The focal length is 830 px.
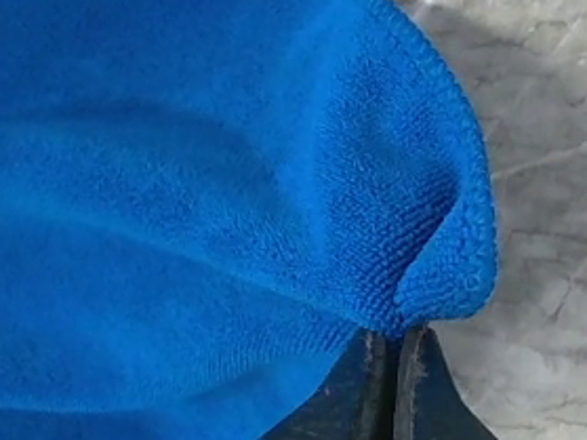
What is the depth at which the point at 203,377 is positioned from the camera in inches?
9.68

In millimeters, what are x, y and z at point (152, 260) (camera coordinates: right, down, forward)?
(-40, 12, 247)

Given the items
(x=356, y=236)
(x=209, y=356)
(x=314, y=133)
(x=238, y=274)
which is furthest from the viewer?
(x=209, y=356)

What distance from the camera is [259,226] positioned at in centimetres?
20.5

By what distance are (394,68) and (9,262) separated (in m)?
0.15

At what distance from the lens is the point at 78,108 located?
0.25 meters

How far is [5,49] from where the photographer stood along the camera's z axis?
266 millimetres

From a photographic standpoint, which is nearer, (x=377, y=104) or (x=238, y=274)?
(x=377, y=104)

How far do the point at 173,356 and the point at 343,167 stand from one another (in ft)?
0.32

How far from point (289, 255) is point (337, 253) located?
0.074 ft

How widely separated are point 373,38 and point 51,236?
123 mm

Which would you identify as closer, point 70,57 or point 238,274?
point 238,274

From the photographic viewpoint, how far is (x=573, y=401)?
0.22 m

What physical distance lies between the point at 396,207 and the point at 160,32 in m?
0.11

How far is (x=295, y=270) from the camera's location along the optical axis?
0.19 m

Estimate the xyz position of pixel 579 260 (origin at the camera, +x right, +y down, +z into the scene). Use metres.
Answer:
(0.075, 0.010, 0.208)

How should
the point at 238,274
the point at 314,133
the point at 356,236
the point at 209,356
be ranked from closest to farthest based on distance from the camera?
the point at 356,236 → the point at 314,133 → the point at 238,274 → the point at 209,356

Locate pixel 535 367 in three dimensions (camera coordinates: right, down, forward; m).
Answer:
(0.066, 0.041, 0.220)

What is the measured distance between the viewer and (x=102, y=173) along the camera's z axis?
239 millimetres

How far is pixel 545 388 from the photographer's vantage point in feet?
0.72

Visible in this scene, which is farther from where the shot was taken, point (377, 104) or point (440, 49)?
point (440, 49)

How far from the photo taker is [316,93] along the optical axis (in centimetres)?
20.4

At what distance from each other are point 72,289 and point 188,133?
6.5cm
